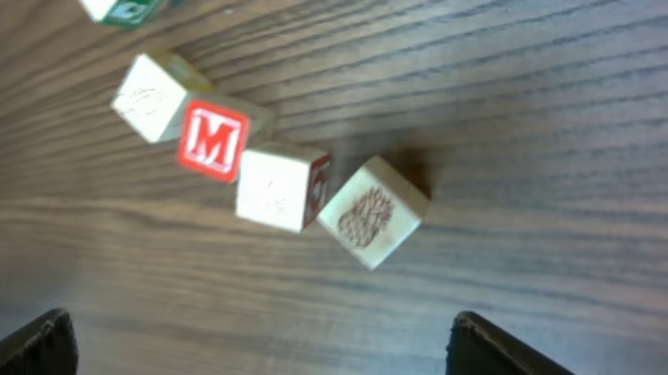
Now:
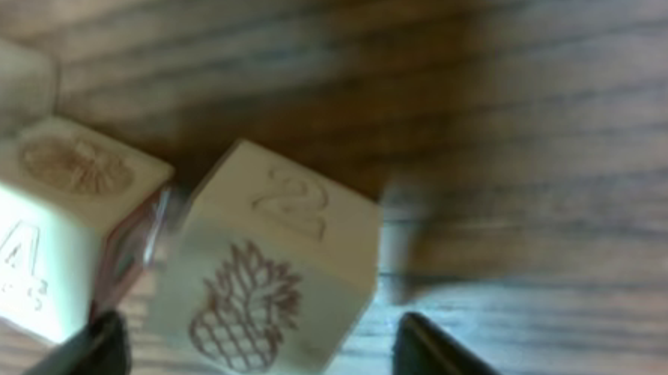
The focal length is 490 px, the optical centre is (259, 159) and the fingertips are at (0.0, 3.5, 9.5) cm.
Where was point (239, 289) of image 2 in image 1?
[367, 207]
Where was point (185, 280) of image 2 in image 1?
[346, 199]
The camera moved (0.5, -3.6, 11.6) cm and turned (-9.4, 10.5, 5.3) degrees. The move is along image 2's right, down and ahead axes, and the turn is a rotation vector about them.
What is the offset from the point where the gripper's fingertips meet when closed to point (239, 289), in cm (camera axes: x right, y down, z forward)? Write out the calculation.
Match in image 1: (367, 207)
Lens distortion: small
With the camera's turn undone = (367, 207) rotated by (9.4, -10.5, -5.3) degrees = (276, 120)
Disparity in y = 120 - 289 = -169 px
Pixels from centre = 120 - 159 = -39 px
Depth = (focal length × move down - pixels from centre × move ahead) / disparity = (490 × (-3.6) - (-39) × 11.6) / (-169) = (-1764 - (-452.4)) / (-169) = -1311.6 / (-169) = 7.8 cm
Right of the camera = (x - centre x) × depth / focal length = (239 - 259) × 7.8 / 490 = -0.3 cm
Down from the camera = (y - centre y) × depth / focal length = (289 - 159) × 7.8 / 490 = 2.1 cm
Offset = (right, down, depth) - fingertips = (-0.3, 2.1, 7.8) - (0.0, 3.5, 9.5) = (-0.3, -1.4, -1.7) cm
Between the fingers? no
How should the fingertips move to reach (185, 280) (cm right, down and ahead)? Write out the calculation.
Match in image 1: (346, 199)
Lens distortion: small
With the camera's turn undone = (346, 199) rotated by (9.4, -10.5, -5.3) degrees = (255, 114)
Disparity in y = 114 - 280 = -166 px
Pixels from centre = 114 - 159 = -45 px
Depth = (focal length × move down - pixels from centre × move ahead) / disparity = (490 × (-3.6) - (-45) × 11.6) / (-166) = (-1764 - (-522)) / (-166) = -1242 / (-166) = 7.5 cm
Right of the camera = (x - centre x) × depth / focal length = (185 - 259) × 7.5 / 490 = -1.1 cm
Down from the camera = (y - centre y) × depth / focal length = (280 - 159) × 7.5 / 490 = 1.9 cm
Offset = (right, down, depth) - fingertips = (-1.1, 1.9, 7.5) - (0.0, 3.5, 9.5) = (-1.1, -1.6, -2.0) cm
Between the fingers? no
